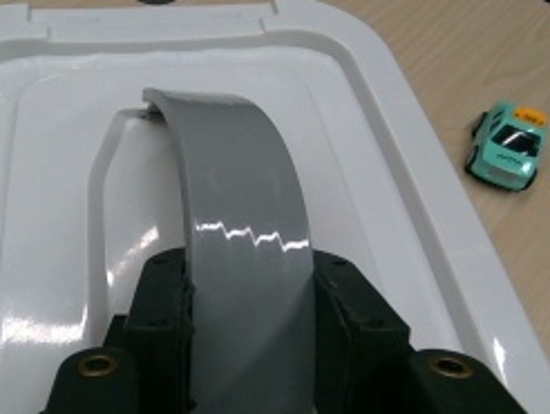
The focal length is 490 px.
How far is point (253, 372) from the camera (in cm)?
9.3
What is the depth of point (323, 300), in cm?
9.1
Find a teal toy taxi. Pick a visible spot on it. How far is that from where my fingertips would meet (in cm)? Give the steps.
Where the fingertips would meet: at (244, 298), depth ≈ 11.4 cm
Teal toy taxi: at (510, 142), depth ≈ 31.4 cm
Ahead = object depth - fingertip depth = 31.4 - 11.4 = 20.0 cm
Right of the fingertips ≈ 19.0 cm
Down from the fingertips ≈ -8.9 cm
Total distance = √(ahead² + right² + down²) = √(20.0² + 19.0² + (-8.9)²) = 29.0 cm
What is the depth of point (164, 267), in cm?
10.4
